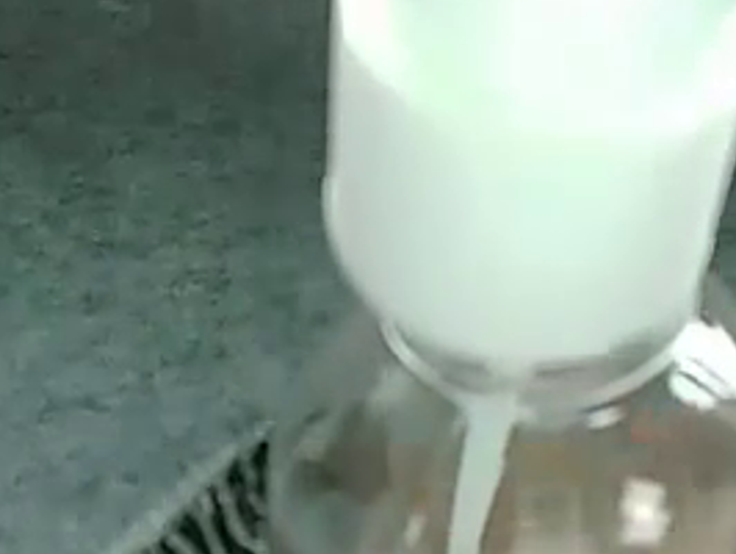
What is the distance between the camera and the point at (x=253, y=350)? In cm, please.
The depth is 28.2 centimetres.
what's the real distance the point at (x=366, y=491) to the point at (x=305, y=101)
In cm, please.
About 24.8 centimetres, straight-line.
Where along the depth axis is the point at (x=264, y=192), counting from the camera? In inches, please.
I'd estimate 12.4 inches.
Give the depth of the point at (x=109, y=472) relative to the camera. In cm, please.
The point at (x=109, y=472) sits about 26.1 centimetres away.
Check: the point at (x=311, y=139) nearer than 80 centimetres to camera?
Yep
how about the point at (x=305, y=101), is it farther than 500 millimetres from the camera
Nope
